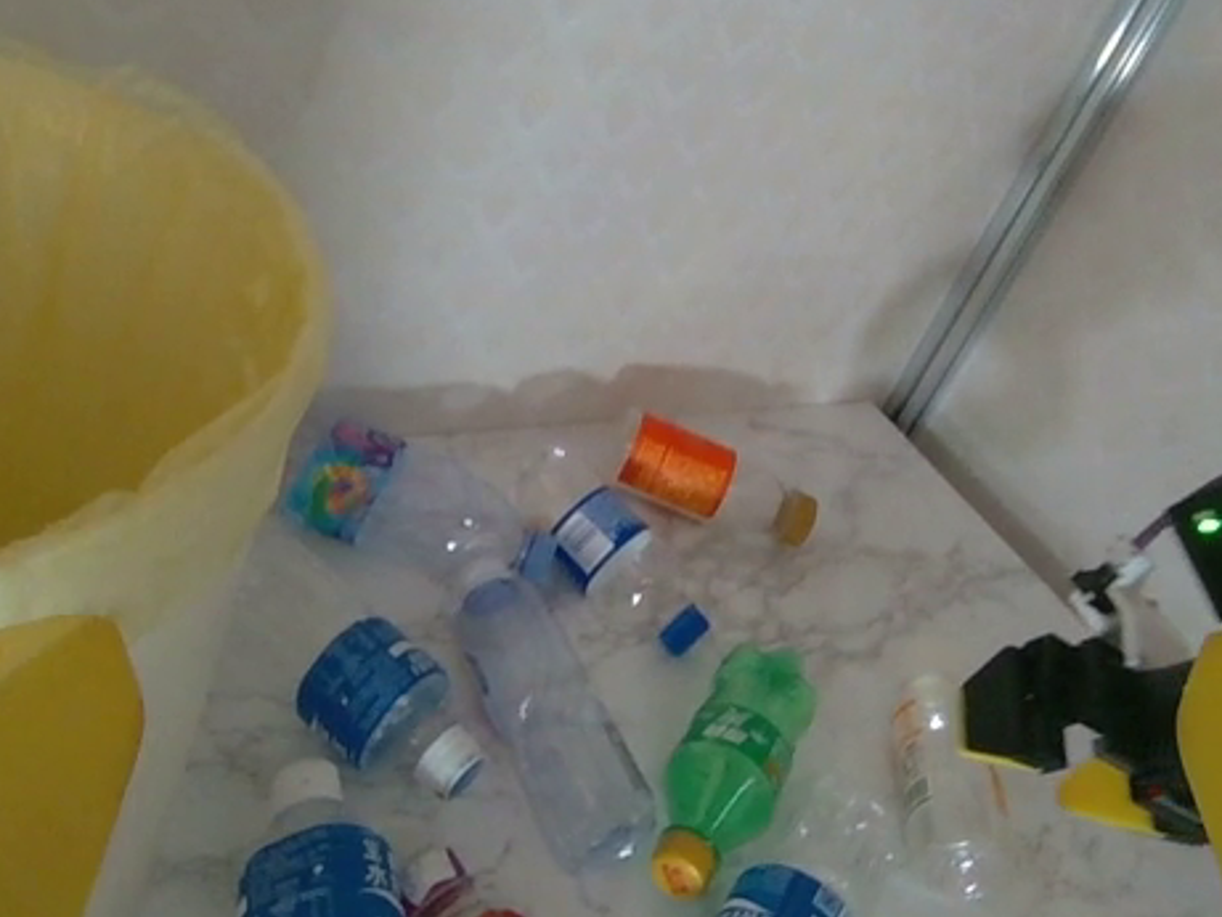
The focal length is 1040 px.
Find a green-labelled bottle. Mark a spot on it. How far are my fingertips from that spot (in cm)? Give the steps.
Where the fingertips would meet: at (658, 679), depth ≈ 9.5 cm
Green-labelled bottle: at (724, 772), depth ≈ 53.0 cm
Ahead = object depth - fingertip depth = 53.0 - 9.5 = 43.5 cm
Right of the fingertips ≈ 3.8 cm
Down from the fingertips ≈ 18.4 cm
Distance = √(ahead² + right² + down²) = √(43.5² + 3.8² + 18.4²) = 47.4 cm
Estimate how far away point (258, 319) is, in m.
0.343
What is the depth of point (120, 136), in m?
0.373
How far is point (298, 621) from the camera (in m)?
0.580
